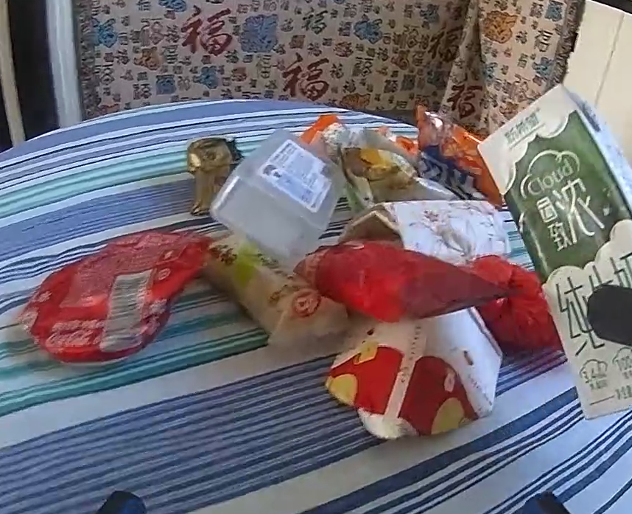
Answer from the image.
Depth estimate for point 229,502, please.
a: 0.04 m
b: 0.02 m
c: 0.08 m
d: 0.15 m
d
i need the depth for point 582,347
a: 0.14 m
b: 0.08 m
a
What is the distance between the camera and point 568,351?
a: 0.21 m
b: 0.15 m
c: 0.10 m
b
Check whether point 232,220 lies at a greater depth than point 249,76.
a: Yes
b: No
b
Find the distance between point 6,205 and the camera.
a: 0.16 m
b: 0.32 m
b
How far does point 268,396 lie from the point of view of this shot?
a: 0.19 m
b: 0.09 m
a
